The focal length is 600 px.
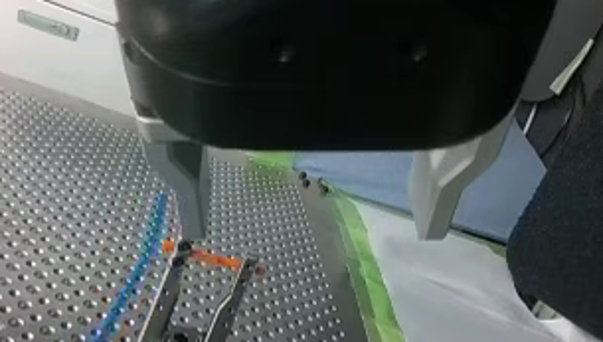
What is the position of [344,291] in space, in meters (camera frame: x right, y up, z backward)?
(0.043, -0.121, -0.599)

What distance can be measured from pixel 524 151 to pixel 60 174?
39.39 inches

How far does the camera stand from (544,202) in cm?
88.2

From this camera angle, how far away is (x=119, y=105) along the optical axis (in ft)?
4.21

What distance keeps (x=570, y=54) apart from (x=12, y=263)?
3.891ft

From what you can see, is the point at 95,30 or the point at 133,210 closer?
the point at 133,210

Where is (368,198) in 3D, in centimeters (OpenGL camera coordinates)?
(10.4, -4.3, -93.4)

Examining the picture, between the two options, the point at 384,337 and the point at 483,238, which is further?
the point at 483,238

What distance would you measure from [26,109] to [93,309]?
15.14 inches

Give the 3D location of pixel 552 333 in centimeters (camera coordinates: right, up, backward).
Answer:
(32.1, -20.9, -78.5)

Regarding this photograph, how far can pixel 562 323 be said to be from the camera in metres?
0.82

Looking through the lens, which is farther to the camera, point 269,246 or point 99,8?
point 99,8

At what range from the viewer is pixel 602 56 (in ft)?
4.05

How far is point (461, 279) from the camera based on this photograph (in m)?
0.79

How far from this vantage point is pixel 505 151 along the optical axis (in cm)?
126.4

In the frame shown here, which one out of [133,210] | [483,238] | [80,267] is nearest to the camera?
[80,267]

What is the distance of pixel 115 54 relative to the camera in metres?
1.25

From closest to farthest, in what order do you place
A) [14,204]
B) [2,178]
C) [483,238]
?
1. [14,204]
2. [2,178]
3. [483,238]

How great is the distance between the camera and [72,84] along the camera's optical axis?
4.113 feet

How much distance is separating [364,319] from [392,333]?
0.092 ft

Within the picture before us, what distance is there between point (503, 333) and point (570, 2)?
2.659ft

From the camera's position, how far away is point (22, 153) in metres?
0.60

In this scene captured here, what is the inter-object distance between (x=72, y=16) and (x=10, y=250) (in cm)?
89.4
